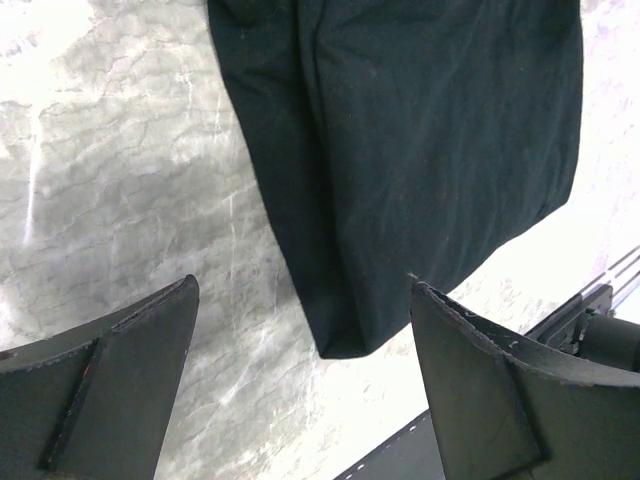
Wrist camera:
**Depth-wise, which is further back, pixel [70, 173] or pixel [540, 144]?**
pixel [540, 144]

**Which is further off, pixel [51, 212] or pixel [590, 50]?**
pixel [590, 50]

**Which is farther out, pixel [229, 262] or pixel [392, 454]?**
pixel [392, 454]

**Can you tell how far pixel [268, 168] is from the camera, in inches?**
7.0

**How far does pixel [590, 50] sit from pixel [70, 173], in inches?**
17.7

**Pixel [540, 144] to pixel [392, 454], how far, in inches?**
9.6

